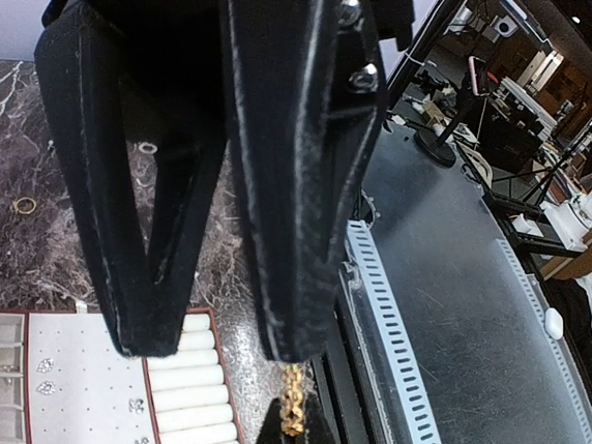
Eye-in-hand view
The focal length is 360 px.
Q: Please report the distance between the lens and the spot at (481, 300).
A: Approximately 0.473 metres
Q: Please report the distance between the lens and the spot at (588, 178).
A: Approximately 1.963 metres
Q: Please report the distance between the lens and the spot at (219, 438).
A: Approximately 0.216 metres
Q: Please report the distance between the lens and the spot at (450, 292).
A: Approximately 0.454 metres
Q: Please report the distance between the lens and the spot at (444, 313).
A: Approximately 0.423 metres
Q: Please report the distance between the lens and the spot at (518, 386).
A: Approximately 0.388 metres
